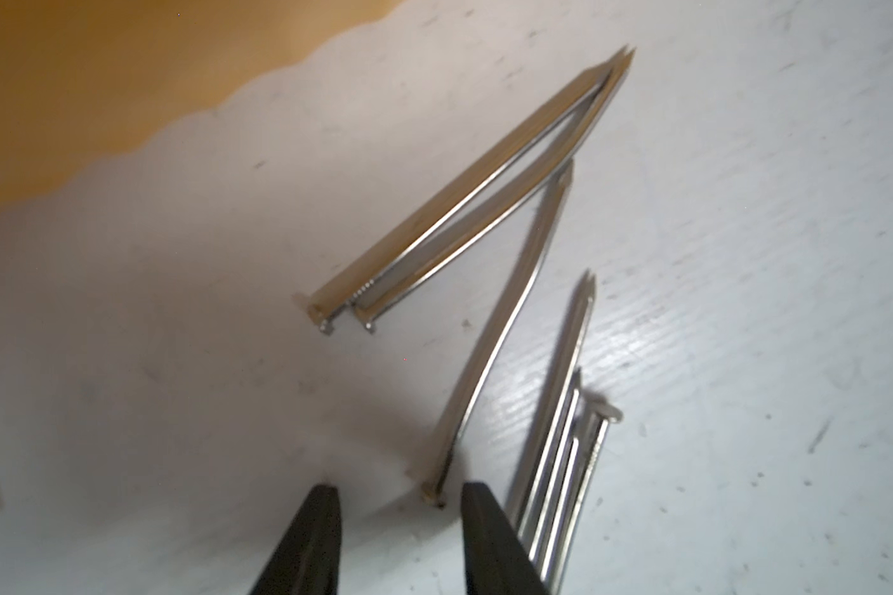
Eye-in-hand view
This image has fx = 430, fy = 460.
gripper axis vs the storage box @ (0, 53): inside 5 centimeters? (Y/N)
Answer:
N
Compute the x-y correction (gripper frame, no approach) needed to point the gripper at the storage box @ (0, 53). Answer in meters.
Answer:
0.071 meters left and 0.084 meters up
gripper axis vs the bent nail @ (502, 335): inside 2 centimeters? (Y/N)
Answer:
N
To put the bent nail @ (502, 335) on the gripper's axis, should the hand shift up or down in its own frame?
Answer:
up
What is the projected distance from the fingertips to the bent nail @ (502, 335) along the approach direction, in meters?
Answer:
approximately 0.014 meters
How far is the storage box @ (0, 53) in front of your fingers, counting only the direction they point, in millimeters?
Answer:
approximately 20 millimeters
